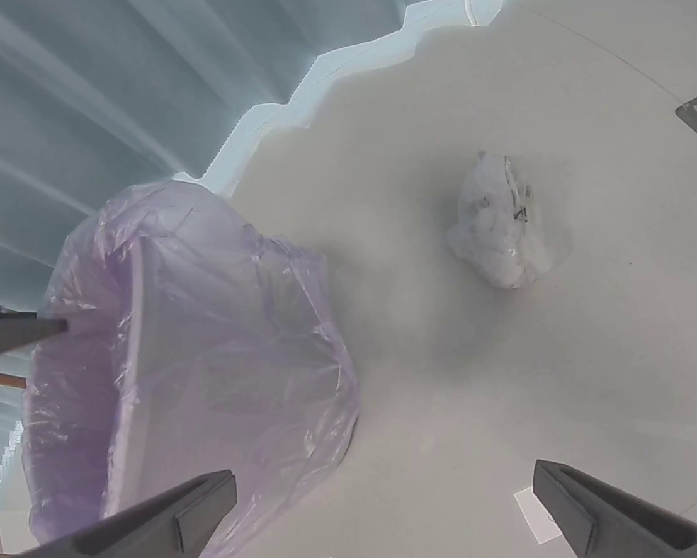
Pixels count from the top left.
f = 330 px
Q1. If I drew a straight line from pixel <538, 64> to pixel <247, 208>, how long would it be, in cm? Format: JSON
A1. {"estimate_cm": 49.7}

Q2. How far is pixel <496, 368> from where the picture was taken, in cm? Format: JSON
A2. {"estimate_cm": 26.6}

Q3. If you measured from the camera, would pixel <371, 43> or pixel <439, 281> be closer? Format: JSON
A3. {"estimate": "pixel <439, 281>"}

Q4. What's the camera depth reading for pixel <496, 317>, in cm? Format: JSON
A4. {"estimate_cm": 28.3}

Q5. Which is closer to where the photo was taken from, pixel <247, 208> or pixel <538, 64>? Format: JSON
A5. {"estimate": "pixel <538, 64>"}

